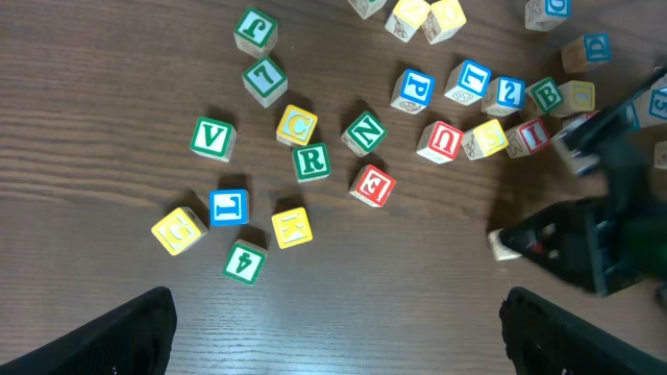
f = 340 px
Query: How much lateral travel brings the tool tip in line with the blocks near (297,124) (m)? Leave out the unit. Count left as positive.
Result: +0.034
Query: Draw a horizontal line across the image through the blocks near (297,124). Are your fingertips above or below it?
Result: Below
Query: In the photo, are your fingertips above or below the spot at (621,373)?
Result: Above
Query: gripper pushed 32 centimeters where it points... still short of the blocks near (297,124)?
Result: Nope
